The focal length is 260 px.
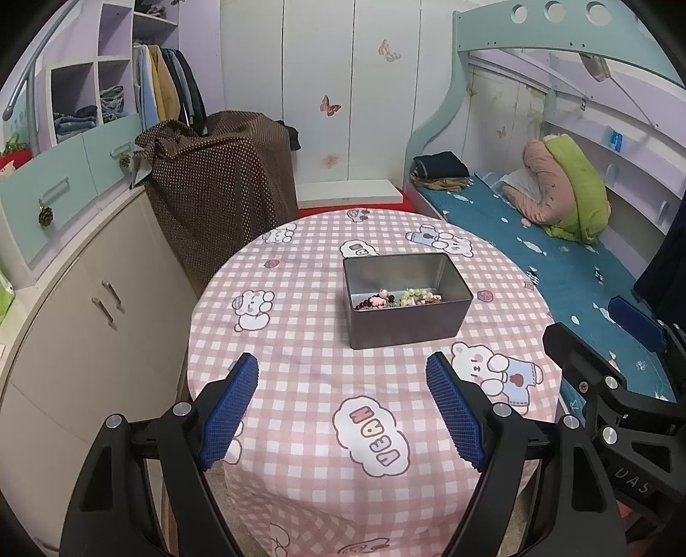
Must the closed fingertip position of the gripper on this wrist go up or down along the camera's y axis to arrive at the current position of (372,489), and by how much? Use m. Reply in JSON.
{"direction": "down", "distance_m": 0.148}

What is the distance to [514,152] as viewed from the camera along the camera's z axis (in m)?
1.528

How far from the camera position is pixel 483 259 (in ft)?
1.485

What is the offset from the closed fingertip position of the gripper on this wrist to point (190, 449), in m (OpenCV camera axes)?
(-0.042, 0.010, -0.077)

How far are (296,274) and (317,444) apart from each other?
0.266 m

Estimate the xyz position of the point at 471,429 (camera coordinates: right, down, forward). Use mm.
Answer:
(40, 45, 68)

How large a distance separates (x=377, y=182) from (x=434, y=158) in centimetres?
40.2

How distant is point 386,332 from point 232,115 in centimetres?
136.8

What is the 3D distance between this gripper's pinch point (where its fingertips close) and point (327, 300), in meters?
0.247

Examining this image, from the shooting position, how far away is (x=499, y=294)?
15.00 inches

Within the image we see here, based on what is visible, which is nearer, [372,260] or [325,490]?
[325,490]

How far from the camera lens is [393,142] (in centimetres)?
149.5

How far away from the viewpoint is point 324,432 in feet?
0.764

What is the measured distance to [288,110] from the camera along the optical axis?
128.0cm

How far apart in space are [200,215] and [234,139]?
12.71 inches

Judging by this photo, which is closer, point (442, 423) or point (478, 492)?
point (478, 492)

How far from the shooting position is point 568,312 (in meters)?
0.707

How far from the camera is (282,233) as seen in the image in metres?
0.515

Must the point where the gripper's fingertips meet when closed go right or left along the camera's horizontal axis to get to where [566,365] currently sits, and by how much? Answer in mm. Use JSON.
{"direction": "right", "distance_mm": 99}

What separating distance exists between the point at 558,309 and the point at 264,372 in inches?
37.93

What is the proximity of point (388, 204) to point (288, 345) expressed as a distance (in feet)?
4.232

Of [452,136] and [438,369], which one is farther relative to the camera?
[452,136]

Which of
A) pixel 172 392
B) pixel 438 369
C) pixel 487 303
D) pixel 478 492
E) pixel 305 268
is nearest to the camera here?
pixel 478 492

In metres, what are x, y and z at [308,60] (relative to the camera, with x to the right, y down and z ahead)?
(-0.205, -1.281, 1.078)

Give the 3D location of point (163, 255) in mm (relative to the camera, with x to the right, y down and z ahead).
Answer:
(-737, -128, 890)

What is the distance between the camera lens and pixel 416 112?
4.457 feet

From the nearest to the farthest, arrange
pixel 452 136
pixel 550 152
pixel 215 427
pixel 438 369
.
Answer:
pixel 215 427 < pixel 438 369 < pixel 550 152 < pixel 452 136
